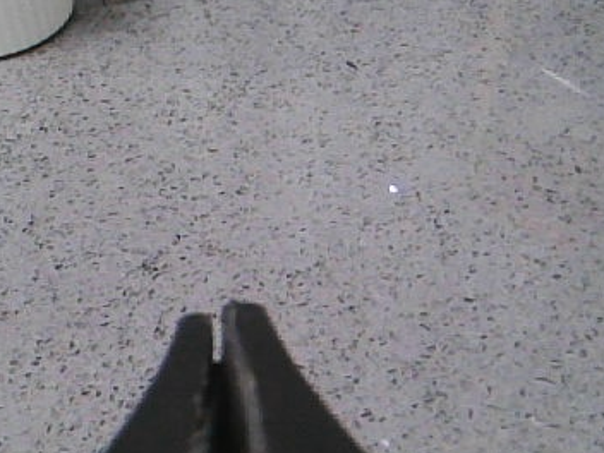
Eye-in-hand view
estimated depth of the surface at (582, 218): 293 millimeters
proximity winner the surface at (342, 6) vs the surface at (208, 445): the surface at (208, 445)
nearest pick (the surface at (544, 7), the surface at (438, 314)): the surface at (438, 314)
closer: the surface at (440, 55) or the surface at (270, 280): the surface at (270, 280)
